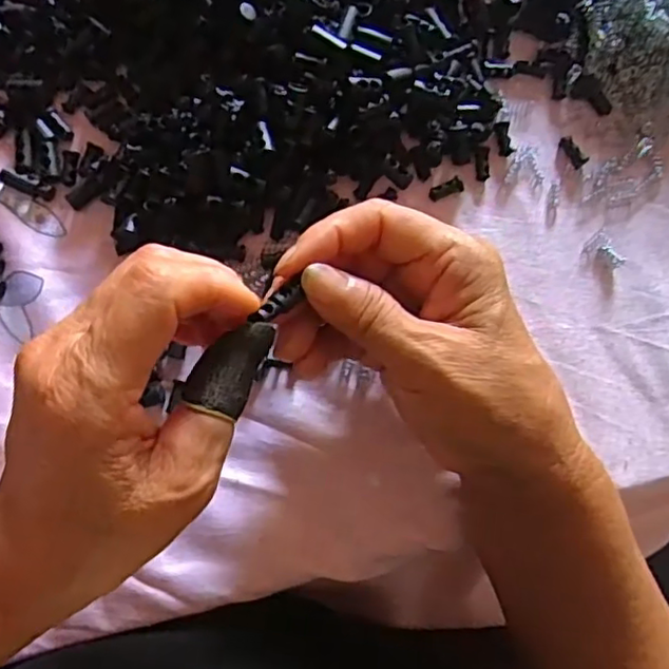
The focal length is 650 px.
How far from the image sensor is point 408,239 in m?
0.25

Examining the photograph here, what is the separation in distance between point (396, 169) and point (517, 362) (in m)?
0.12

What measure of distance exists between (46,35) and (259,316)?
0.20 meters

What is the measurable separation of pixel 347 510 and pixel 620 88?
0.25 metres

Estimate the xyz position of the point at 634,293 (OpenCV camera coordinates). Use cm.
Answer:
(14.7, -2.0, 32.0)

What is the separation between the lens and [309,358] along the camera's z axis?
26.3cm

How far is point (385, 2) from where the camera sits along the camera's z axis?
0.31 m

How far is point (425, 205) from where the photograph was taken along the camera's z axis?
1.064ft

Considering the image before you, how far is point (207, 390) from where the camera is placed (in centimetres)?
22.3

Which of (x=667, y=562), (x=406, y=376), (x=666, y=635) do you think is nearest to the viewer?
(x=406, y=376)

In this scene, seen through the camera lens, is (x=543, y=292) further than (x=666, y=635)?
Yes

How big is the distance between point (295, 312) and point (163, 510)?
3.44 inches

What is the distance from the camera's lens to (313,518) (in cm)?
30.3

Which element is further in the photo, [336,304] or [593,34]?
[593,34]

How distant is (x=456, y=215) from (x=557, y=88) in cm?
8.5

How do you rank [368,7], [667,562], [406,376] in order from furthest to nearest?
1. [667,562]
2. [368,7]
3. [406,376]

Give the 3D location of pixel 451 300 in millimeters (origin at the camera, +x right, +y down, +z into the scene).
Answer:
(44, -13, 248)

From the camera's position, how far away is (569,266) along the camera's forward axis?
32.2 cm

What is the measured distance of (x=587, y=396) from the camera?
0.31 metres

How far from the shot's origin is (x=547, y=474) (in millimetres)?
249

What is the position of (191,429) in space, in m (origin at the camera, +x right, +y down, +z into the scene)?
(-0.048, 0.032, 0.221)

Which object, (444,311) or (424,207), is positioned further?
(424,207)
